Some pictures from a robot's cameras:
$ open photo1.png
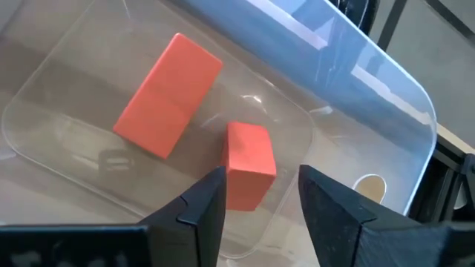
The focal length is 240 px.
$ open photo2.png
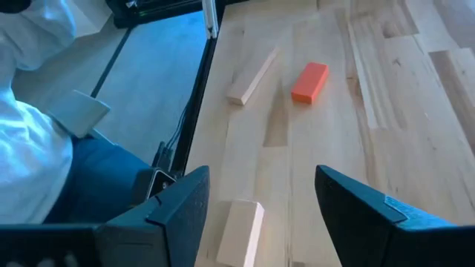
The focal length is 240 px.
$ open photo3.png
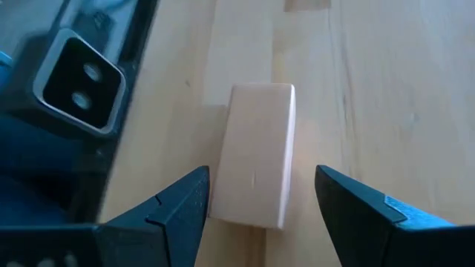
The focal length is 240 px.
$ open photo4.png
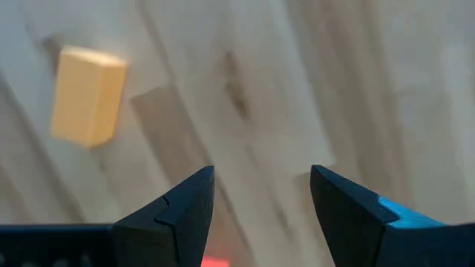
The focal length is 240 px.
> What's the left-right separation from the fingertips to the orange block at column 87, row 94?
10.8 centimetres left
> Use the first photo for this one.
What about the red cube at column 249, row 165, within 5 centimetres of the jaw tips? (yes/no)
yes
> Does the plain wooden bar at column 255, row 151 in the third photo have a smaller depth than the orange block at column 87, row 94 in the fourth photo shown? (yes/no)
yes
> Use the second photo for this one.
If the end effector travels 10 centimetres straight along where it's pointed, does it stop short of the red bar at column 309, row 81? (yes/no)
yes
